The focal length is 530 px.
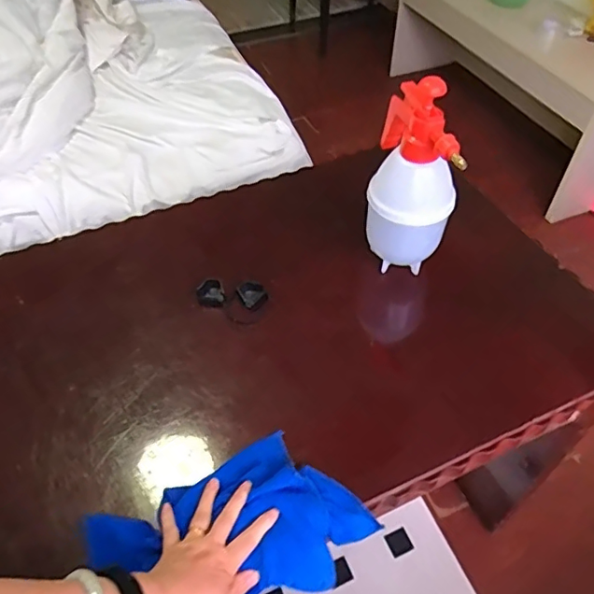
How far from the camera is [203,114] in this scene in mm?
1403

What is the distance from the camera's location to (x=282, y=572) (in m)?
0.531

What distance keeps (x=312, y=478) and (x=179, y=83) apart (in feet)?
4.383

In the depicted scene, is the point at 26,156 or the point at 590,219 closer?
the point at 26,156

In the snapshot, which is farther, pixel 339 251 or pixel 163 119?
pixel 163 119

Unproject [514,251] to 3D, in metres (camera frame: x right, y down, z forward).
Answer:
(0.354, -0.074, 0.863)

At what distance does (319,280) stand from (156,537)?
0.442 m

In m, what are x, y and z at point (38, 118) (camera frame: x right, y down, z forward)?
(-0.658, -0.456, 1.350)

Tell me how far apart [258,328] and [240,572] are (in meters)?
0.325

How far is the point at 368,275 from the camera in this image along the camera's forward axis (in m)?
0.833

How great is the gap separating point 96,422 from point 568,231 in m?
1.862

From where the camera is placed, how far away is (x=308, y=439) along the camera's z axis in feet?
2.054

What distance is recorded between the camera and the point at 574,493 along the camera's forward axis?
133.2 cm

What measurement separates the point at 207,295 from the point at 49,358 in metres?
0.231

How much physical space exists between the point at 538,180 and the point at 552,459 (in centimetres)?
130.6

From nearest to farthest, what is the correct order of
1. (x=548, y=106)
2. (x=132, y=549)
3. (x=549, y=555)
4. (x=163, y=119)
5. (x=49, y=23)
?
(x=132, y=549) < (x=549, y=555) < (x=163, y=119) < (x=49, y=23) < (x=548, y=106)

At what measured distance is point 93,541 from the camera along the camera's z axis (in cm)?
55.4

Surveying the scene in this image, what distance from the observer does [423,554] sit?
48.72 inches

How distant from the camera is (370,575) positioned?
3.948 feet

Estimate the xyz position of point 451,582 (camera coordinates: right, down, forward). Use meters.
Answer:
(0.351, 0.647, 1.201)

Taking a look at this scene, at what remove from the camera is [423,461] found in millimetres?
620

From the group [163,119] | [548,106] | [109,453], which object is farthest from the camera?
[548,106]

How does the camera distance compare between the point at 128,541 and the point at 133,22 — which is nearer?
the point at 128,541
